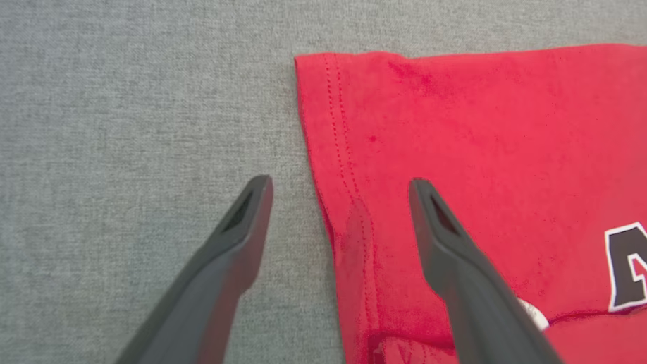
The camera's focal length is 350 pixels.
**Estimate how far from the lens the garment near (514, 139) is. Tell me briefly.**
Close to 6.9 inches.

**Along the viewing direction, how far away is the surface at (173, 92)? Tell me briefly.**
5.6 inches.

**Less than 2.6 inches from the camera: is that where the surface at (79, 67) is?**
No.

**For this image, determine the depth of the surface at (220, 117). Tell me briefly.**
Depth: 5.7 inches.

